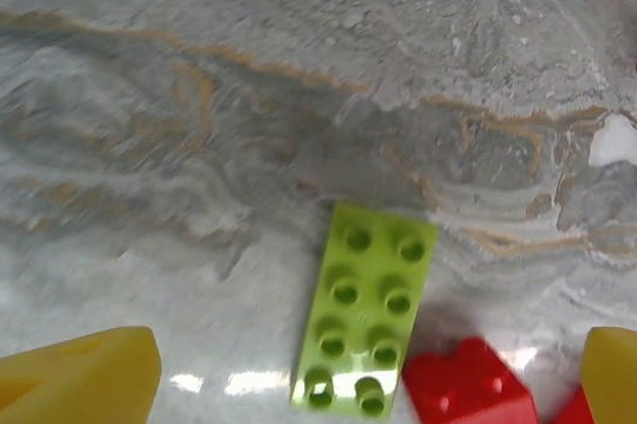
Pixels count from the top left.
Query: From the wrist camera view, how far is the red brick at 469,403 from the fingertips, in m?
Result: The red brick at 469,403 lies roughly 0.052 meters from the fingertips.
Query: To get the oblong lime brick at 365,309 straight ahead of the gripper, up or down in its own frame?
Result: In the end effector's frame, the vertical direction toward the oblong lime brick at 365,309 is down.
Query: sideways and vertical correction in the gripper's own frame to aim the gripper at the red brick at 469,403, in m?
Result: Aligning the claw with the red brick at 469,403 in the end effector's frame takes 0.028 meters right and 0.039 meters down.
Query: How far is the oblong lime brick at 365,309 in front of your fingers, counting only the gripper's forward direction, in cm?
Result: Ignoring sideways offset, the oblong lime brick at 365,309 is ahead of the fingertips along the approach axis by 4.0 centimeters.
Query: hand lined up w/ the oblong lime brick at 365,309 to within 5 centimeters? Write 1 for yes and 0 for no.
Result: 1
